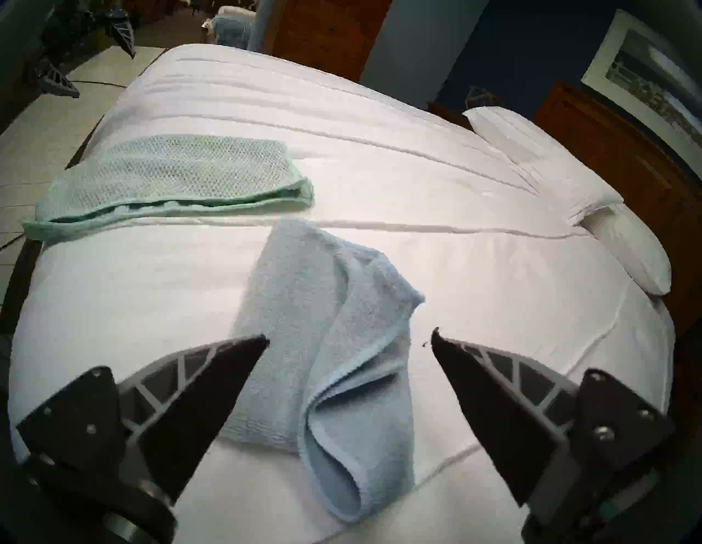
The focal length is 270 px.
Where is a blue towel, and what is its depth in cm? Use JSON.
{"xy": [331, 341], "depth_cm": 14.6}
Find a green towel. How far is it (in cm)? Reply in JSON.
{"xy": [170, 171], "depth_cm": 23.2}
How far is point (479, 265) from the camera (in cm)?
31.5
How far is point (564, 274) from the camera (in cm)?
41.8
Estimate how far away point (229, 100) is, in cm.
39.8
